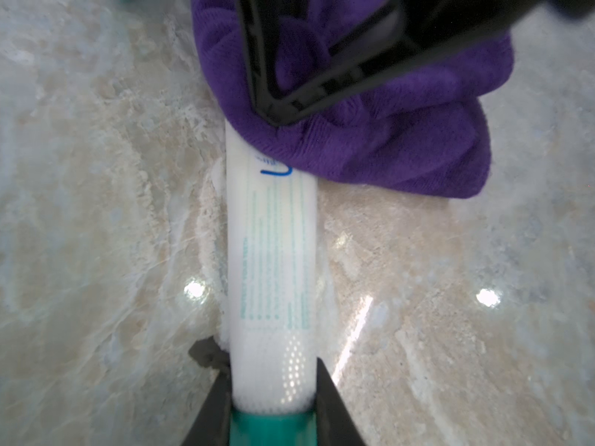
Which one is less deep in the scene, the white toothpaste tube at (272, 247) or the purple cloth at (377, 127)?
the white toothpaste tube
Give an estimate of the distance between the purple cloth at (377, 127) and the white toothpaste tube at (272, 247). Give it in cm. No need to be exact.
Straight line: 7 centimetres.
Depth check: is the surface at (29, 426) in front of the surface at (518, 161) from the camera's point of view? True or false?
true
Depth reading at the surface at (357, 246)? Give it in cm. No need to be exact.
About 12 centimetres from the camera.
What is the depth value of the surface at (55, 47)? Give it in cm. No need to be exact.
Roughly 11 centimetres.
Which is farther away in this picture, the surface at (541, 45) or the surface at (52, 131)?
The surface at (541, 45) is further away.
